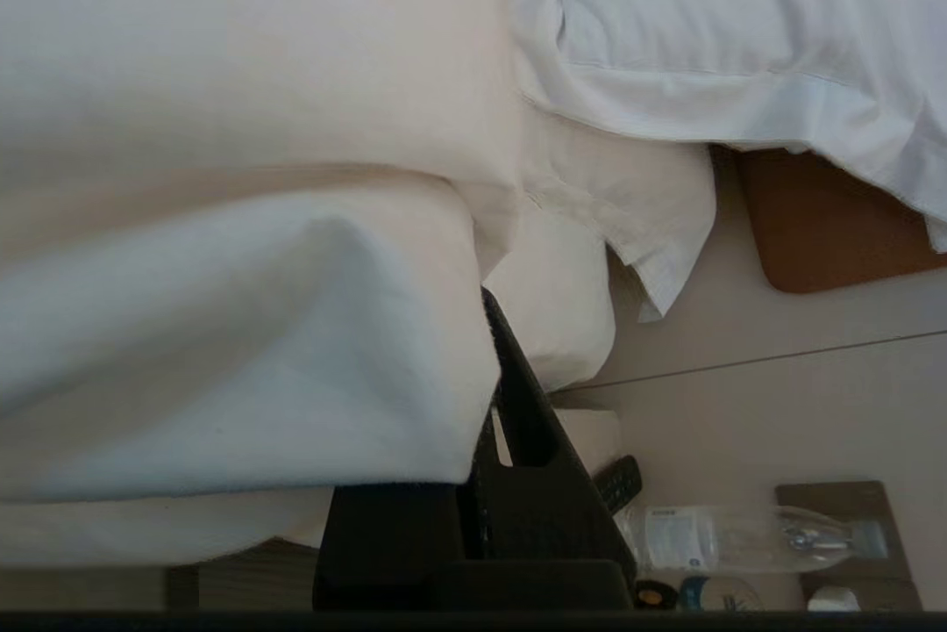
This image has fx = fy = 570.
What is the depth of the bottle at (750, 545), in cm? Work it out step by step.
True span: about 6.3 cm
Endpoints: (750, 506), (751, 572)
Span in pixels = sqrt((751 - 750)^2 + (572 - 506)^2) = 66 px
Distance from the camera = focal length * true span / span in pixels = 570 * 6.3 / 66 = 54.4 cm
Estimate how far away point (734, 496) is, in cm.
63.8
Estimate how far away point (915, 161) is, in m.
0.483
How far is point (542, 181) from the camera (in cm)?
46.4
